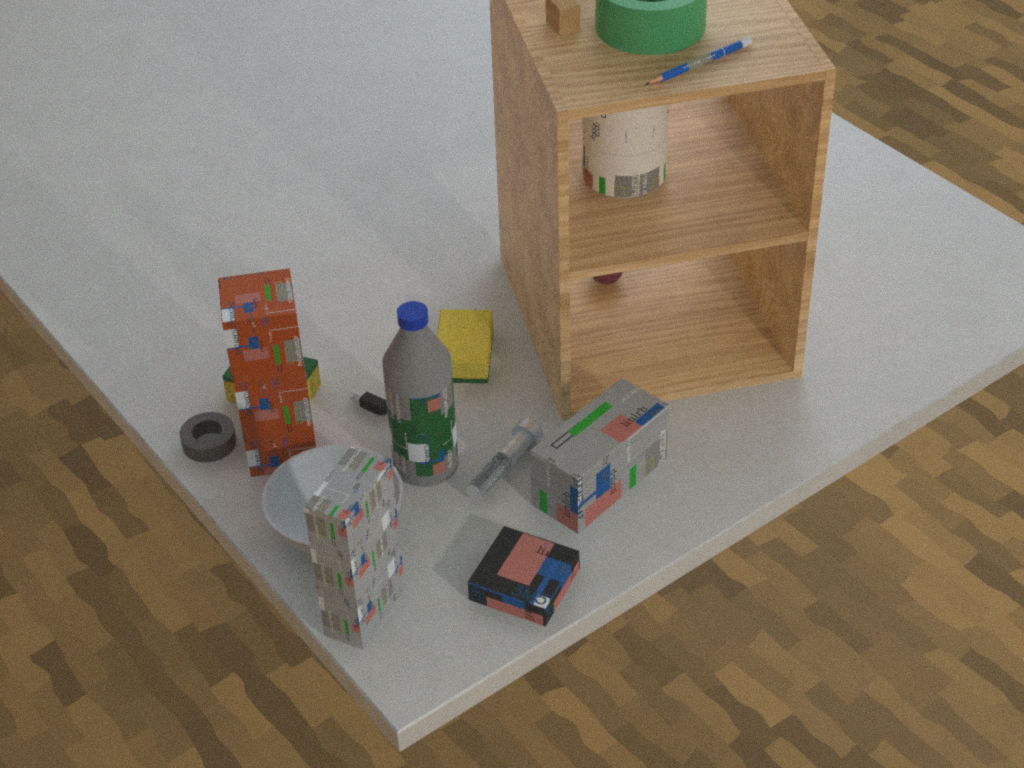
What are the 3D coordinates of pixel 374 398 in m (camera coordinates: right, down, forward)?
(-0.148, 0.016, 1.819)

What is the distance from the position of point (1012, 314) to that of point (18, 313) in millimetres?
2013

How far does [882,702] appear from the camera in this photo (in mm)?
2505

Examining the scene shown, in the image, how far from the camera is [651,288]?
195.1 cm

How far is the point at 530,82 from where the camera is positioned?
64.85 inches

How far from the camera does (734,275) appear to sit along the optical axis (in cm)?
196.4

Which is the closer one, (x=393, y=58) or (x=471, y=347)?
(x=471, y=347)

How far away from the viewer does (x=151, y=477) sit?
2902 mm

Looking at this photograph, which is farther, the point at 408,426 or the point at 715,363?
the point at 715,363

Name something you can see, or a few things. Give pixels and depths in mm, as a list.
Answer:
- sponge (467, 343): 1856 mm

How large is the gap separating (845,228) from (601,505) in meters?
0.56

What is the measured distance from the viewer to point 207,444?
176.7 cm

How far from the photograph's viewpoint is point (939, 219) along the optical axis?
204.9 cm

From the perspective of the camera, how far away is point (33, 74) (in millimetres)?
2360

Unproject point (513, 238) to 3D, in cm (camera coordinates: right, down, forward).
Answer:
(0.2, -16.3, 190.4)

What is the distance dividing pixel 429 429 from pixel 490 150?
61.2 cm

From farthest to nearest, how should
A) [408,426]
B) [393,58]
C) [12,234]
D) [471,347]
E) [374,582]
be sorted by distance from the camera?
[393,58] → [12,234] → [471,347] → [408,426] → [374,582]

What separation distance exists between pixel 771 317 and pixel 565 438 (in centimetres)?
33.8
